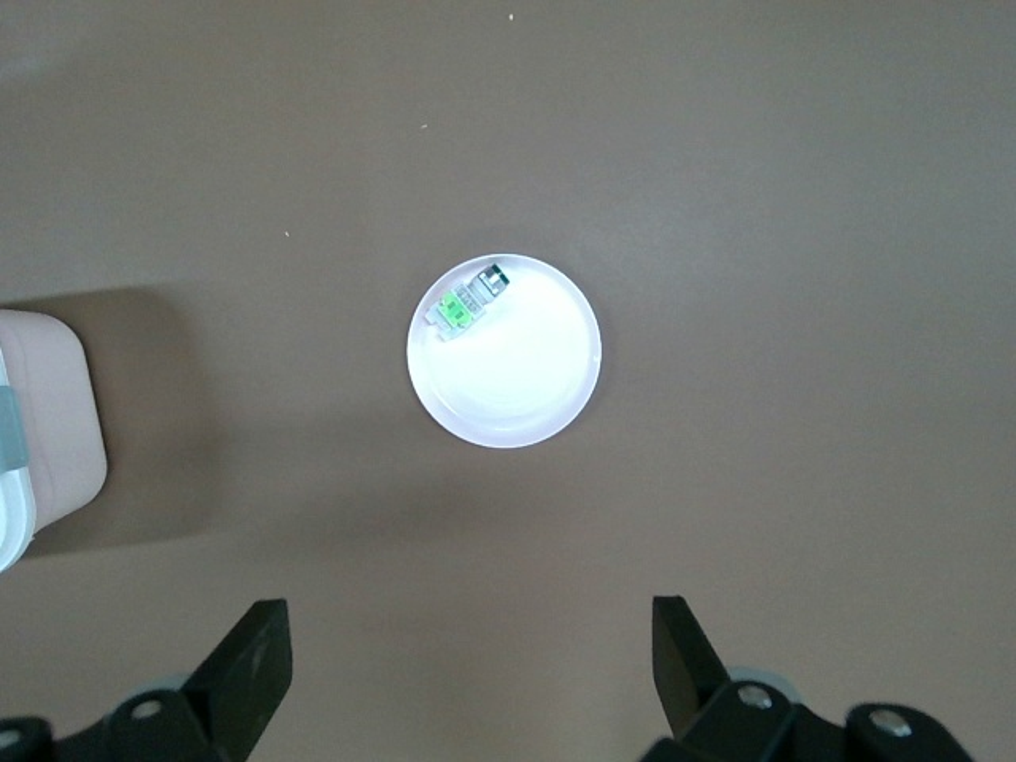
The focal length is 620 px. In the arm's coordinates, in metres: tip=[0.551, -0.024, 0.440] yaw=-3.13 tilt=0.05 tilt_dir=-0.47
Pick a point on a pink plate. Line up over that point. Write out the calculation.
Pink plate: at (516, 389)
Where the gripper would land: (515, 402)
Offset right in the image ≈ 0.002 m
Offset up in the image ≈ 0.012 m
Image right, in the arm's axes = (cos(yaw), sin(yaw)) = (cos(-3.13), sin(-3.13)) = (-1.000, -0.012)
Image up, in the arm's axes = (-sin(yaw), cos(yaw)) = (0.012, -1.000)
Move = offset right × image right + offset up × image up = 0.002 × (-1.000, -0.012) + 0.012 × (0.012, -1.000) = (-0.002, -0.012) m
Goal = tip + move = (0.551, -0.024) + (-0.002, -0.012) = (0.549, -0.036) m
Distance to move = √((-0.002)² + (-0.012)²) = 0.012 m
Lined up to begin with (within 0.02 m)? 0.012 < 0.02, so yes
